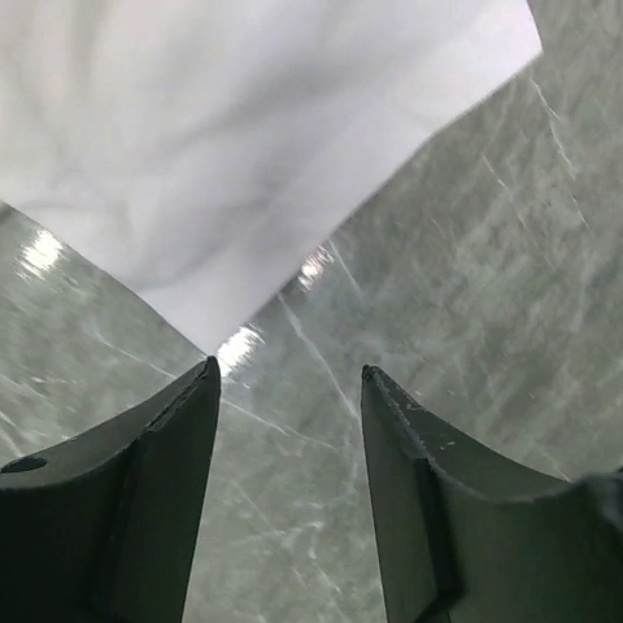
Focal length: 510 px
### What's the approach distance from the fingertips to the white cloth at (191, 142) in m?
0.086 m

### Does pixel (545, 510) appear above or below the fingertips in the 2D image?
below

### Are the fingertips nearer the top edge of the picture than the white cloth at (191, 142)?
no

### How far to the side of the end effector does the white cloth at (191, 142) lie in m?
0.039 m to the left

